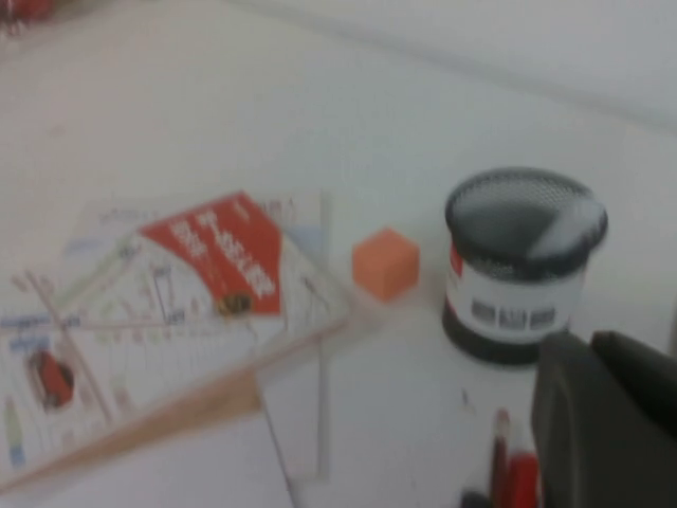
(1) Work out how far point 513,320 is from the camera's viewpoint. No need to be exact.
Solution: 39 centimetres
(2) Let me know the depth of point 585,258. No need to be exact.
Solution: 37 centimetres
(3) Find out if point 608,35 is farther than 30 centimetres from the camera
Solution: yes
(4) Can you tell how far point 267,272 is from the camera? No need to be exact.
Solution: 50 centimetres
